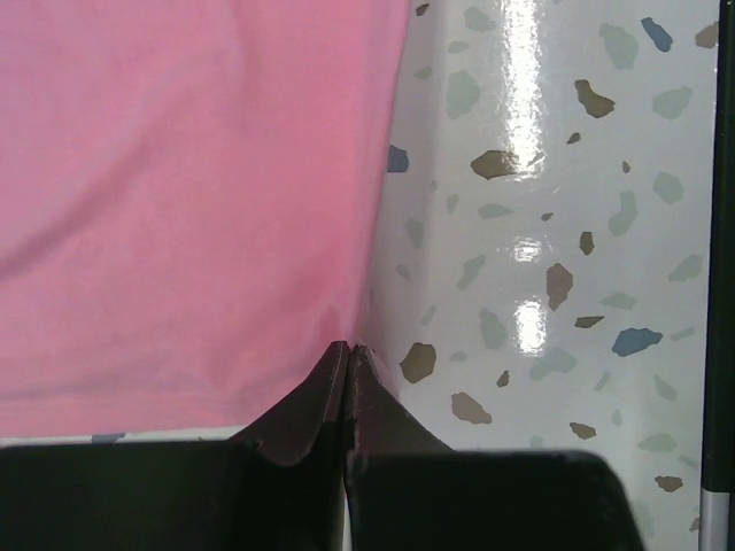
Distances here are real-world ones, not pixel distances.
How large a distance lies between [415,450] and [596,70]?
183mm

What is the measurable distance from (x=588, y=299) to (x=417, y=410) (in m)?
0.096

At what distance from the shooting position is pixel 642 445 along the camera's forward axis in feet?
0.692

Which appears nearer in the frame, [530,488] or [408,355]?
[530,488]

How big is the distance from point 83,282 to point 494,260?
0.672 ft

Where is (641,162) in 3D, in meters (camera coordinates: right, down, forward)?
(0.114, -0.050, 0.190)

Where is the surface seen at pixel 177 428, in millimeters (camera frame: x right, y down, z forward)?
(-106, 80, 238)

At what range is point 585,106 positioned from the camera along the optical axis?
0.189m

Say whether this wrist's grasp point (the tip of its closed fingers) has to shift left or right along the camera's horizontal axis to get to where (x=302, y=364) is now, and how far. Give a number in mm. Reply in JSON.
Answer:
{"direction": "left", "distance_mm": 27}

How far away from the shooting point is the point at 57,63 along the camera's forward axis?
0.210 m

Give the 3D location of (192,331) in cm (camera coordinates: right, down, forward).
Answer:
(-9.1, 2.6, 22.1)

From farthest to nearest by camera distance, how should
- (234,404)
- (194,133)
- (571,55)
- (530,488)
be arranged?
(234,404) → (194,133) → (571,55) → (530,488)

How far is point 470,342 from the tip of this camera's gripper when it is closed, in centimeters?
8.3

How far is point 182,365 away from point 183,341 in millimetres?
13

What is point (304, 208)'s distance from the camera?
205 millimetres

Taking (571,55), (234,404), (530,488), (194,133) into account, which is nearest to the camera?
(530,488)

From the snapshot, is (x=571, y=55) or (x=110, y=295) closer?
(x=571, y=55)

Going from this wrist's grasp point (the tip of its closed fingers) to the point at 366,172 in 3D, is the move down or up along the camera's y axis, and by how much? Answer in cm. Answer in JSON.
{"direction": "up", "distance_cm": 7.2}

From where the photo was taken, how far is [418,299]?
0.211 meters

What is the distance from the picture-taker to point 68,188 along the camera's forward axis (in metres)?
0.220

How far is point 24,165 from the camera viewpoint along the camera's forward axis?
22.1 cm

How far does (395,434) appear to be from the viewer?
3.05 inches

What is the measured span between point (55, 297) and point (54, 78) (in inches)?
4.25

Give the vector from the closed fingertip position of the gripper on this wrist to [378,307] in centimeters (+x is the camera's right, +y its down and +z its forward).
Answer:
(1.0, -1.1, 6.5)

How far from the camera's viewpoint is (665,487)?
0.213m

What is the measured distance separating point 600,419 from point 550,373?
3.3 centimetres

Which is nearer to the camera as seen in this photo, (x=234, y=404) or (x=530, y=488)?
(x=530, y=488)
